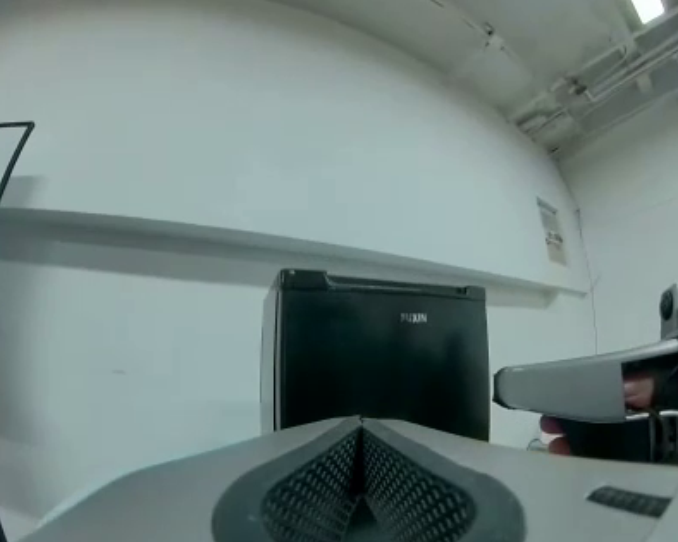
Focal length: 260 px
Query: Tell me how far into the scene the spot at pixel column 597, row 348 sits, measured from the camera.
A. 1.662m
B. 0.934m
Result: A
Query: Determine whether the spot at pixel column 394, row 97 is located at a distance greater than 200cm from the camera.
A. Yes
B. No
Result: B
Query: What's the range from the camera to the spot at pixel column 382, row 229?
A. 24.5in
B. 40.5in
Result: B
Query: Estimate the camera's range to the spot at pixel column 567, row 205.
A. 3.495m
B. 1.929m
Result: B
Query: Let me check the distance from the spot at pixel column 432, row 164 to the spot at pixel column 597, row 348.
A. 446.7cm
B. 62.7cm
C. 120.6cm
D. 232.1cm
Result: D
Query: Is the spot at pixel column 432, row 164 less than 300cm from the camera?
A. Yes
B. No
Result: A
